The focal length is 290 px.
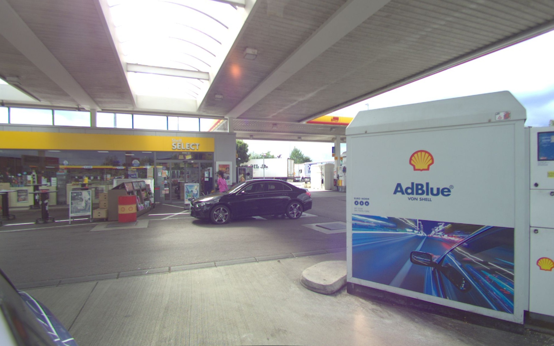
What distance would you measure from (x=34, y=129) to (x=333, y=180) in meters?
22.2

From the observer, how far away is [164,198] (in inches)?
638

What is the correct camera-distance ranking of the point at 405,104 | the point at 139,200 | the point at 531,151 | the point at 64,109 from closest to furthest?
the point at 531,151
the point at 405,104
the point at 139,200
the point at 64,109

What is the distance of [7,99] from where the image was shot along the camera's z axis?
511 inches

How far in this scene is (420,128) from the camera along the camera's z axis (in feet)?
10.4

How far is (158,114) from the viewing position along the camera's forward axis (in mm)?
16269

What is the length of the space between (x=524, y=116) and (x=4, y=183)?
1873cm

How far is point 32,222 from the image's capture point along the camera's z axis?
1057 centimetres

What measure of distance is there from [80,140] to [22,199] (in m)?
3.70

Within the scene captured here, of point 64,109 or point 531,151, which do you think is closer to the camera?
point 531,151

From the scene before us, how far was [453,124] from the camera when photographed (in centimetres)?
297

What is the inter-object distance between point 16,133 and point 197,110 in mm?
8362

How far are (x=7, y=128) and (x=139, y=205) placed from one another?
769cm

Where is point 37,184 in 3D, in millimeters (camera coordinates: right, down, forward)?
(-11515, 584, 14107)

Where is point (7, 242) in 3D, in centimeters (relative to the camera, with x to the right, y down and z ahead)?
(-669, 173, 725)

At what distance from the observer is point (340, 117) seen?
20.5 m

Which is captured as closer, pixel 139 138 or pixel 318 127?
pixel 139 138

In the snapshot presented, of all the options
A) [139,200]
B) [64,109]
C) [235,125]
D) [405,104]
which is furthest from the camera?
[235,125]

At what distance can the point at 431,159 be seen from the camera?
310cm

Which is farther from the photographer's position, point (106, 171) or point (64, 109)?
point (106, 171)

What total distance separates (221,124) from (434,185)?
680 inches

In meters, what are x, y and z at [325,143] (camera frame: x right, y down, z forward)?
(5.76, -3.04, 31.39)

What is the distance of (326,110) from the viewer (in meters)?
16.2
